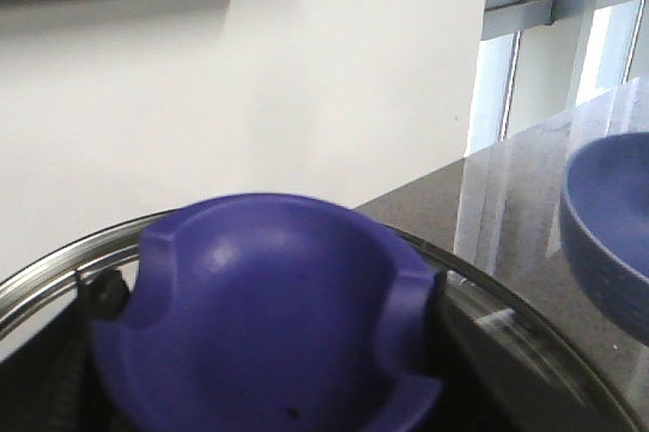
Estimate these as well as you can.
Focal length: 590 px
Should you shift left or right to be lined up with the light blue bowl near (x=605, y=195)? right
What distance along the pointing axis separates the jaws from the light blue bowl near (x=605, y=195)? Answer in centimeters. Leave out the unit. 22.9
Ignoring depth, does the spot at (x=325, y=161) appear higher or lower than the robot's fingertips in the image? higher
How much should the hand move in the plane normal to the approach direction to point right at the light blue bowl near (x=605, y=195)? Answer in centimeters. right by 21.0, then down by 8.2
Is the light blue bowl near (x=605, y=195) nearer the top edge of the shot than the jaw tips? yes
